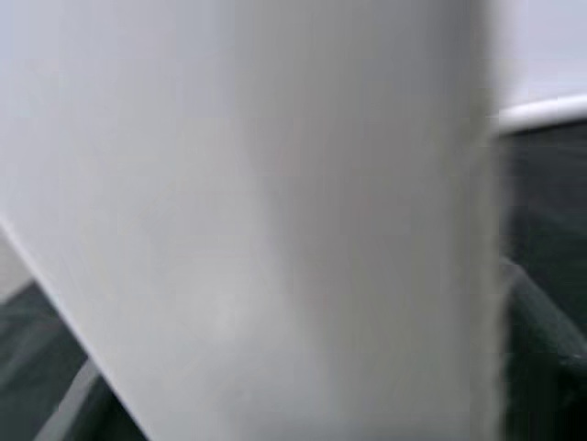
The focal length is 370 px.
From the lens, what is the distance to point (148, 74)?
39 millimetres

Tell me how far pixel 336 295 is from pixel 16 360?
40.7 cm

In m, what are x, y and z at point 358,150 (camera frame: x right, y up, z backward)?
(0.007, 0.007, -0.042)

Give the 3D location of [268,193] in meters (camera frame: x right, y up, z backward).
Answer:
(-0.003, 0.002, -0.043)

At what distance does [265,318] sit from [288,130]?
2.4 cm

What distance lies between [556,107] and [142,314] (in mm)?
507

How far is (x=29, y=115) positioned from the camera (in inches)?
1.63

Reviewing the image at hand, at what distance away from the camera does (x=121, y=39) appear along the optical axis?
0.125ft

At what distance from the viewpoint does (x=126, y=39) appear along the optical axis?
3.8 centimetres

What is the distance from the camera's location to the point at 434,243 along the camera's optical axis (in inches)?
1.96

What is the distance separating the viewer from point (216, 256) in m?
0.05

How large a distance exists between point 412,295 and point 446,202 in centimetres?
1.3

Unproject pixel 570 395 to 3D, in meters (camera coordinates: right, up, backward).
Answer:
(0.040, -0.026, -0.054)

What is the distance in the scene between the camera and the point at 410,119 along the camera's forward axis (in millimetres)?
42

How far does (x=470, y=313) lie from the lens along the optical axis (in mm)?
57

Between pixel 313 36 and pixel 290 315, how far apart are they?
32 millimetres

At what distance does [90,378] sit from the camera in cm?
5.7

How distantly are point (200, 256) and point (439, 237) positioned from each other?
0.104 feet
